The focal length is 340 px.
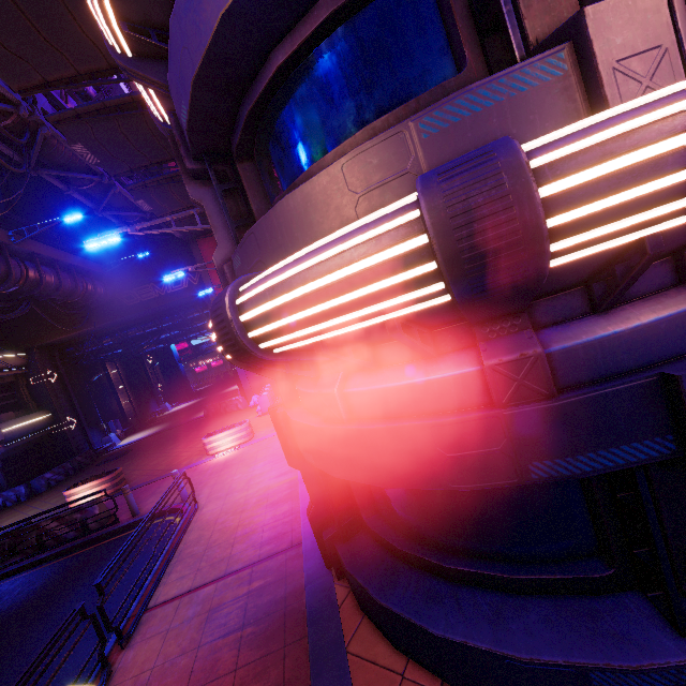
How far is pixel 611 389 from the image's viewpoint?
2.53 meters

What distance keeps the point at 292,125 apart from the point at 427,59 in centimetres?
154

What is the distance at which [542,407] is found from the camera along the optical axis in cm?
264

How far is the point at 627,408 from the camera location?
2.53 meters

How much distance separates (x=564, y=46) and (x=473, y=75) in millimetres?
736

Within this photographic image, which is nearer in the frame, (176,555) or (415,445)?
(415,445)

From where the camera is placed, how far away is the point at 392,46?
315cm

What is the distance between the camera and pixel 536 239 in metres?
1.80

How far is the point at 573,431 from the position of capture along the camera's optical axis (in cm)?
261

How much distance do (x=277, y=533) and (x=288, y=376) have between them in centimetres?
435

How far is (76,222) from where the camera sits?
25.4 metres

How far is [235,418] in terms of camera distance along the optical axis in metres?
22.6

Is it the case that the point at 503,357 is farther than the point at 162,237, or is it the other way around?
the point at 162,237

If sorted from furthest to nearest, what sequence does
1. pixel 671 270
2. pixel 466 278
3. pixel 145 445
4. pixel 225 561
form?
pixel 145 445
pixel 225 561
pixel 671 270
pixel 466 278

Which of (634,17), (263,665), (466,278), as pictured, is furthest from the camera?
(263,665)

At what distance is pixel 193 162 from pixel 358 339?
4.11 meters

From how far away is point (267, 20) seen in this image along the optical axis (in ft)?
10.5

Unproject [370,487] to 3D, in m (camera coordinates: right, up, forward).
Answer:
(0.43, -2.27, 5.39)

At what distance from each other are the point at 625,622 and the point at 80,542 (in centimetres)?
1406

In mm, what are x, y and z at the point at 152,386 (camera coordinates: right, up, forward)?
(-23505, -5363, 42375)

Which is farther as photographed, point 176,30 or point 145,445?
point 145,445

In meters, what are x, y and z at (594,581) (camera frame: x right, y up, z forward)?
(2.40, -2.27, 3.27)

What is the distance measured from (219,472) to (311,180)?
12.8m
